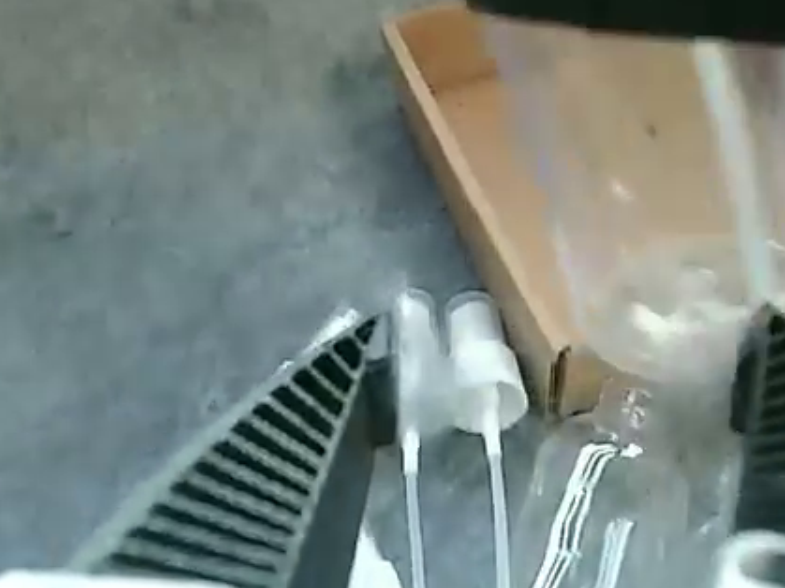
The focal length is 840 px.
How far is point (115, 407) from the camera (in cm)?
26.8
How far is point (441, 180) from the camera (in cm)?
30.1
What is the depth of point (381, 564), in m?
0.226
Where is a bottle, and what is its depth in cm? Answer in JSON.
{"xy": [600, 525], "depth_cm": 23.7}
